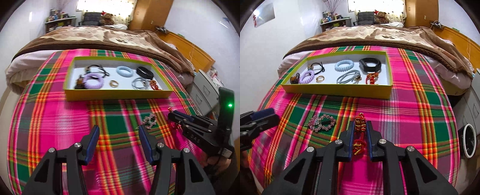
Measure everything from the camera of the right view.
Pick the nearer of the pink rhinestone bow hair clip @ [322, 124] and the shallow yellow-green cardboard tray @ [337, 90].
The pink rhinestone bow hair clip.
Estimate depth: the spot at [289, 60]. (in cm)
51.6 cm.
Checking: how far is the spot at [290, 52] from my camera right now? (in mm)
552 mm.
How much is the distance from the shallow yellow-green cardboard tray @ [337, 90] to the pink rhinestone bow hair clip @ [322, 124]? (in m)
0.066 m.
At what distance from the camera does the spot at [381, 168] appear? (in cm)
9.5 cm.
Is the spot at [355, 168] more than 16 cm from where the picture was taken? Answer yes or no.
No.
